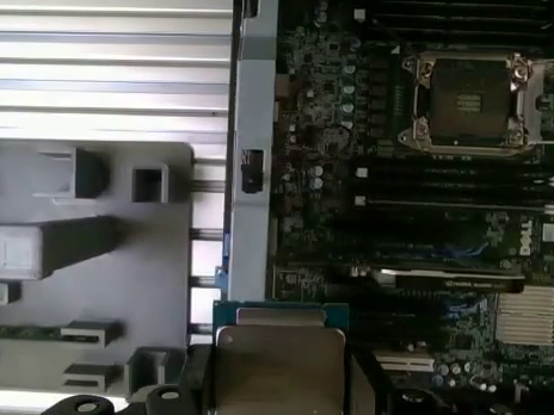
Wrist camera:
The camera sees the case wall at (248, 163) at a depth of 213 mm.
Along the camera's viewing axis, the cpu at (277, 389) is 155 mm out.
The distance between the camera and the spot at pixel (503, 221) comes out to 371 mm.
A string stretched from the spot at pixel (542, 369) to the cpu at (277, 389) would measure 304 mm.
